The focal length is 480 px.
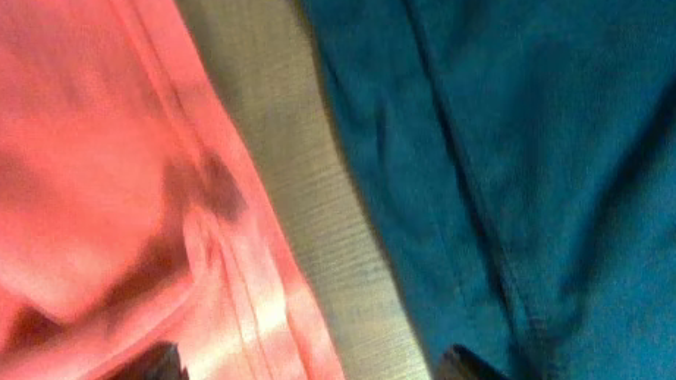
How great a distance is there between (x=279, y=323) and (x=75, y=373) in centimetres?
8.1

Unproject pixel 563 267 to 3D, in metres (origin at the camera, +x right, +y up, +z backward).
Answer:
(0.077, -0.027, -0.167)

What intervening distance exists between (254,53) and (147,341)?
0.371 feet

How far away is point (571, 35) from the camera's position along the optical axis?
0.16m

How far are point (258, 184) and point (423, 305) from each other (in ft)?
0.25

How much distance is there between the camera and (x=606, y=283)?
16.9 centimetres

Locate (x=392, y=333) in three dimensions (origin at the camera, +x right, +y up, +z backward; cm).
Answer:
(2.1, -5.6, -18.5)

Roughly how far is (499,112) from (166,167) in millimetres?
116

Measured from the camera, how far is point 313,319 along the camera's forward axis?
18.1cm

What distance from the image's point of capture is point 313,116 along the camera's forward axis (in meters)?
0.17

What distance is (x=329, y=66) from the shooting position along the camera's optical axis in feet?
0.53

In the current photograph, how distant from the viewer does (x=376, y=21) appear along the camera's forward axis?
0.516ft

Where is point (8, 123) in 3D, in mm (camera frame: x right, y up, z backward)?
(-116, 23, -159)

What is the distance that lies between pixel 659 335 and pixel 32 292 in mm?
229

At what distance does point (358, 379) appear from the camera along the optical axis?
0.19 metres

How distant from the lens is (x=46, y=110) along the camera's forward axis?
0.16 m

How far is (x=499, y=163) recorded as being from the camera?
6.46 inches

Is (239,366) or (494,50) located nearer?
(494,50)

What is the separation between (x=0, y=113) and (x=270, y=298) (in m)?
0.12
